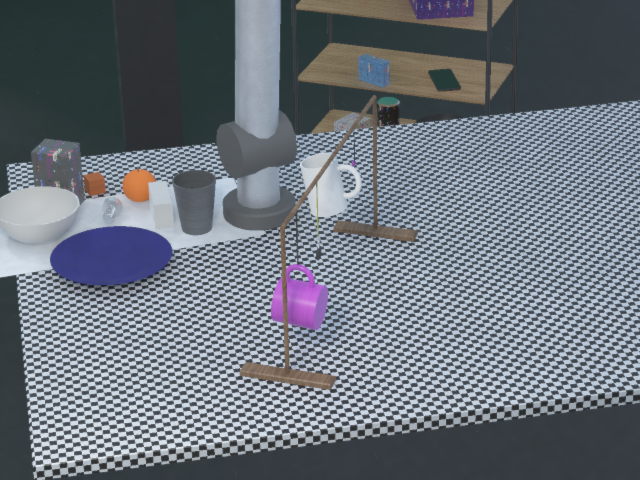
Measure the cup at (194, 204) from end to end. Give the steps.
True size: about 12.6 cm
Edges: (194, 170), (194, 234)
Size in pixels = 234 - 170 = 64 px
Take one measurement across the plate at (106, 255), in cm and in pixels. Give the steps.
True size: about 22.7 cm
Edges: (50, 255), (171, 255)
Size in pixels = 171 - 50 = 121 px
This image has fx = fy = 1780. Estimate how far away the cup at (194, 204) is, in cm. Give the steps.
Depth = focal length * true size / size in pixels = 1780 * 12.6 / 64 = 350.4 cm
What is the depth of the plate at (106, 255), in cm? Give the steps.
Depth = focal length * true size / size in pixels = 1780 * 22.7 / 121 = 333.9 cm
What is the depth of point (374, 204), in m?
3.385
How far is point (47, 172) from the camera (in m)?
3.484
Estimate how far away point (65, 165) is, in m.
3.463
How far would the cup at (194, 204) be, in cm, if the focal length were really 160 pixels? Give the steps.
Depth = focal length * true size / size in pixels = 160 * 12.6 / 64 = 31.5 cm
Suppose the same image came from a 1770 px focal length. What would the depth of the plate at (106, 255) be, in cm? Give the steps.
Depth = focal length * true size / size in pixels = 1770 * 22.7 / 121 = 332.1 cm
